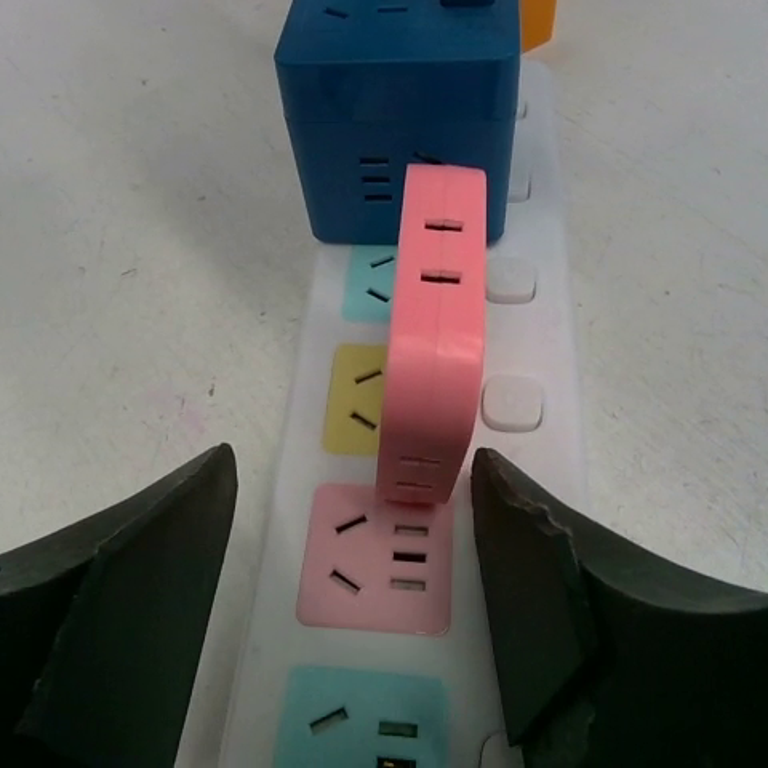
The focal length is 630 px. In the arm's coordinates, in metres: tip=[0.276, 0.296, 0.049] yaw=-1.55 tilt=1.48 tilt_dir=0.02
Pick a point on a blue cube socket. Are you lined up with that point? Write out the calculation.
Blue cube socket: pixel (394, 84)
Where the gripper would land if it went straight down: (353, 475)
Error right in the image ≈ 0.013 m
Error up in the image ≈ 0.074 m
Image right, in the arm's axes = (cos(yaw), sin(yaw)) = (cos(-1.55), sin(-1.55)) = (0.021, -1.000)
Image up, in the arm's axes = (-sin(yaw), cos(yaw)) = (1.000, 0.021)
Move = error right * image right + error up * image up = 0.013 * (0.021, -1.000) + 0.074 * (1.000, 0.021) = (0.074, -0.011) m
New position = tip + move = (0.276, 0.296) + (0.074, -0.011) = (0.350, 0.285) m
Length of the move = sqrt(0.074^2 + (-0.011)^2) = 0.075 m
Lined up (within 0.02 m)? 0.075 >= 0.02, so no
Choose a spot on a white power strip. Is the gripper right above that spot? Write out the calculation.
White power strip: pixel (532, 351)
Where the gripper would land if it went straight down: (353, 475)
Error right in the image ≈ 0.048 m
Error up in the image ≈ 0.035 m
Image right, in the arm's axes = (cos(yaw), sin(yaw)) = (cos(-1.55), sin(-1.55)) = (0.021, -1.000)
Image up, in the arm's axes = (-sin(yaw), cos(yaw)) = (1.000, 0.021)
Move = error right * image right + error up * image up = 0.048 * (0.021, -1.000) + 0.035 * (1.000, 0.021) = (0.036, -0.047) m
New position = tip + move = (0.276, 0.296) + (0.036, -0.047) = (0.312, 0.249) m
Length of the move = sqrt(0.036^2 + (-0.047)^2) = 0.059 m
Lined up (within 0.02 m)? 0.059 >= 0.02, so no
